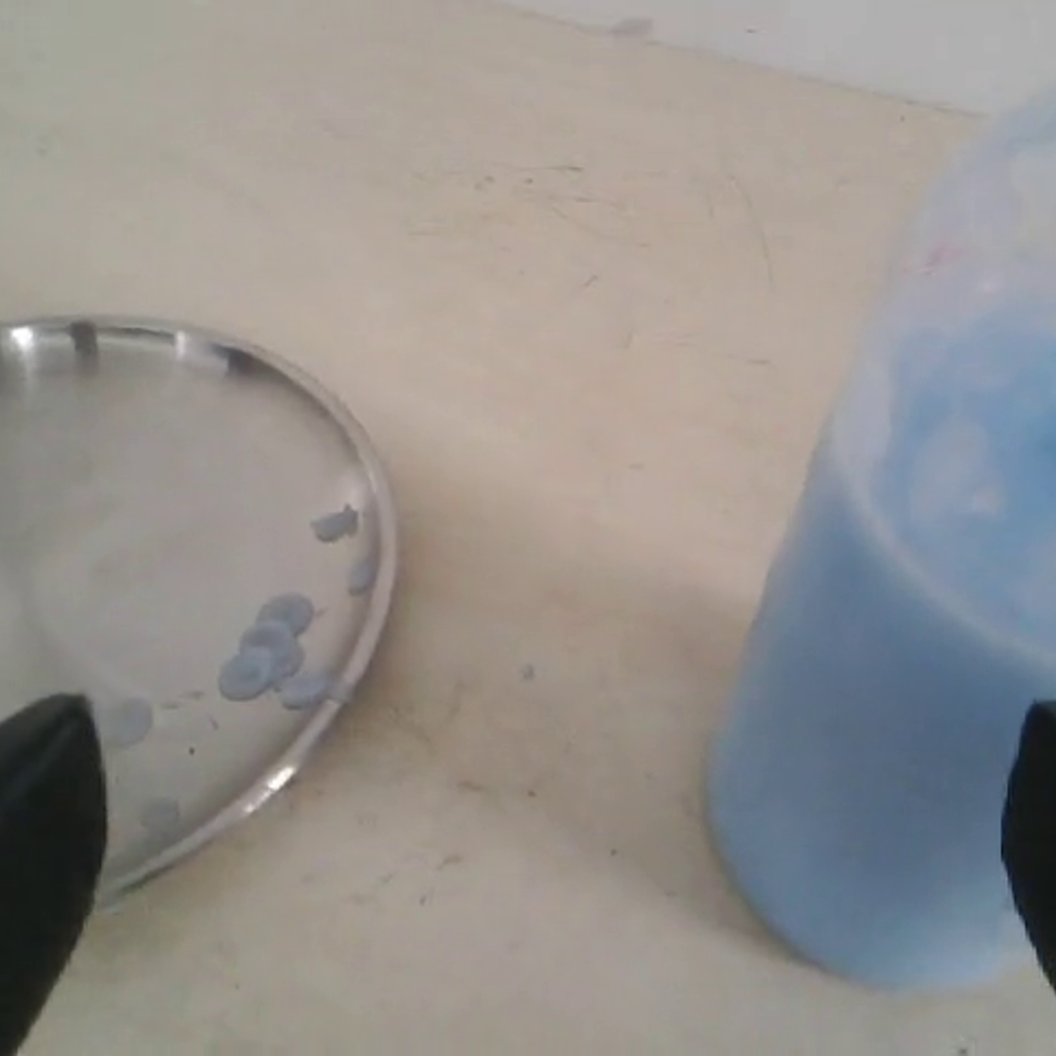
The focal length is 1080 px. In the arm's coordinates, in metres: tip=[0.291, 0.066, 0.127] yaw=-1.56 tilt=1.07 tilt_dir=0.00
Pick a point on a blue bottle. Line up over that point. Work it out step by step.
Blue bottle: at (1019, 597)
Where the gripper would land: below the picture
Gap right in the picture ~ 0.058 m
Gap up in the picture ~ 0.028 m
Picture right, in the arm's axes = (cos(yaw), sin(yaw)) = (cos(-1.56), sin(-1.56)) = (0.011, -1.000)
Picture up, in the arm's axes = (-sin(yaw), cos(yaw)) = (1.000, 0.011)
Move = gap right * picture right + gap up * picture up = 0.058 * (0.011, -1.000) + 0.028 * (1.000, 0.011) = (0.029, -0.058) m
New position = tip + move = (0.291, 0.066) + (0.029, -0.058) = (0.320, 0.008) m
Distance to move = sqrt(0.029**2 + (-0.058)**2) = 0.065 m
Lined up before the move (within 0.02 m)? 0.065 >= 0.02, so no
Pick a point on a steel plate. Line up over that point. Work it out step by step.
Steel plate: at (119, 570)
Where the gripper would land: below the picture
Gap right in the picture ~ -0.120 m
Gap up in the picture ~ 0.126 m
Picture right, in the arm's axes = (cos(yaw), sin(yaw)) = (cos(-1.56), sin(-1.56)) = (0.011, -1.000)
Picture up, in the arm's axes = (-sin(yaw), cos(yaw)) = (1.000, 0.011)
Move = gap right * picture right + gap up * picture up = -0.120 * (0.011, -1.000) + 0.126 * (1.000, 0.011) = (0.125, 0.121) m
New position = tip + move = (0.291, 0.066) + (0.125, 0.121) = (0.416, 0.187) m
Distance to move = sqrt(0.125**2 + 0.121**2) = 0.174 m
Lined up before the move (within 0.02 m)? 0.174 >= 0.02, so no
